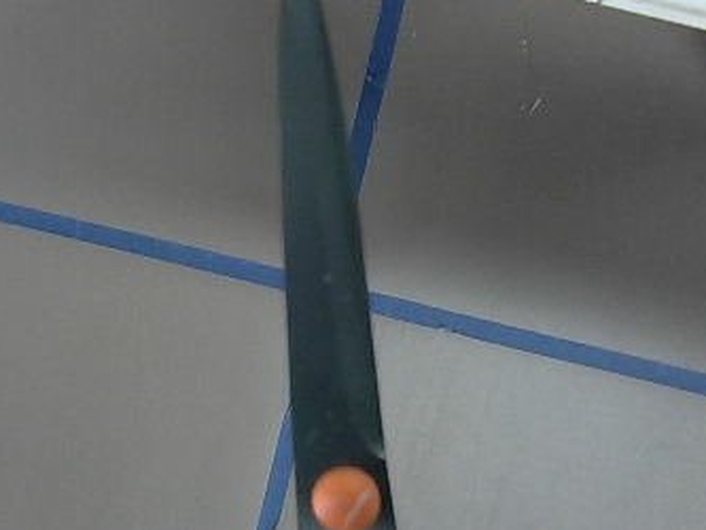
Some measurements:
> From where this photo was taken, how far away is the spot at pixel (520, 238)? Use a full sentence.
From the lens, the spot at pixel (520, 238) is about 46 cm away.
> From where this photo was taken, how far away is the spot at pixel (5, 185)? Use a full sentence.
From the lens, the spot at pixel (5, 185) is about 46 cm away.
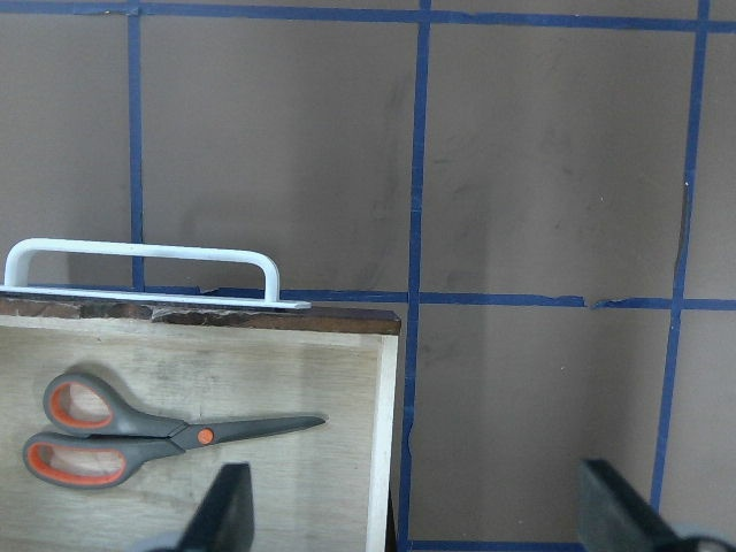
> From where this photo was taken, how far away is the spot at pixel (512, 327)? Use a full sentence.
From the lens, the spot at pixel (512, 327) is about 48 cm away.
> From where this photo was taken, how far away is the spot at pixel (18, 308)? Use a full sentence.
From the lens, the spot at pixel (18, 308) is about 30 cm away.
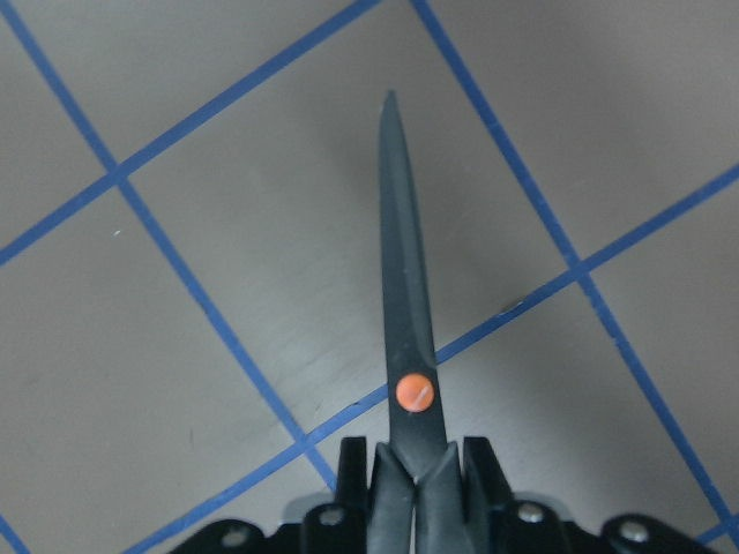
> From where this photo was taken, how far away is the spot at pixel (234, 465)? Use a full sentence.
From the lens, the spot at pixel (234, 465) is about 41 cm away.
> From where this photo was taken, how far away is the spot at pixel (297, 345)? Use a full sentence.
From the lens, the spot at pixel (297, 345) is about 40 cm away.
